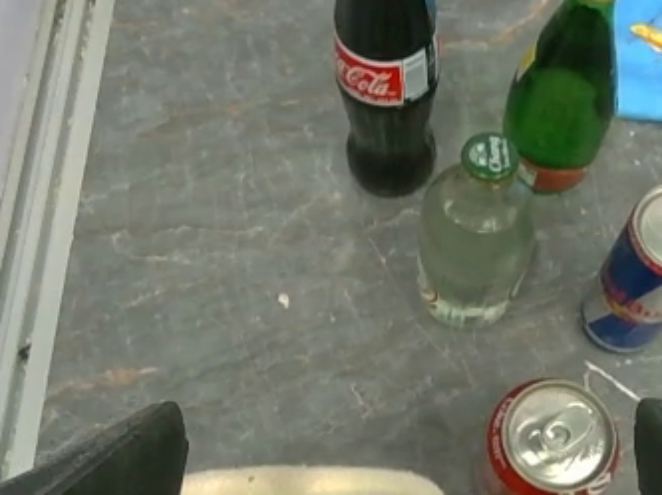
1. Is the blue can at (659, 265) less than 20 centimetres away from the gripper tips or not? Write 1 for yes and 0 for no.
0
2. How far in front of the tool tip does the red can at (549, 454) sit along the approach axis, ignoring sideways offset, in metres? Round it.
Approx. 0.10 metres.
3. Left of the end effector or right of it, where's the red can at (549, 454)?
Right.
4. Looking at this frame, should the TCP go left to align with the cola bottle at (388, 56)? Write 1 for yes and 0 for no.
1
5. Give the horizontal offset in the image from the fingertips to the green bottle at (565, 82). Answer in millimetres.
Right: 89 millimetres.
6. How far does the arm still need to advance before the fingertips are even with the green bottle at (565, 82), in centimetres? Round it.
Approx. 30 centimetres.
